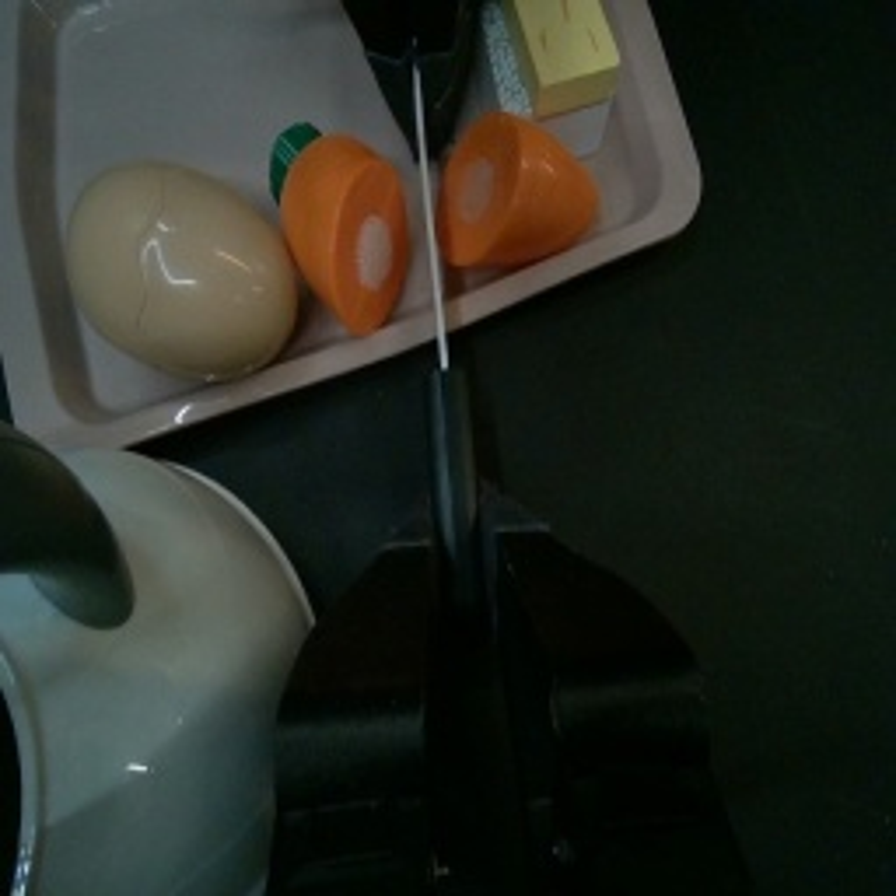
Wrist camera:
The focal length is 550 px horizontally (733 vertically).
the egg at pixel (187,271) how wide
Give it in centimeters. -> roughly 6.0 centimeters
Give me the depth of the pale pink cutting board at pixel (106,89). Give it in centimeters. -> Depth: 19.7 centimeters.
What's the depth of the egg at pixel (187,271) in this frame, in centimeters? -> Roughly 14.5 centimeters.
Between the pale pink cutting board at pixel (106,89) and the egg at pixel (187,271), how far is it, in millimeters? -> That's roughly 98 millimeters.
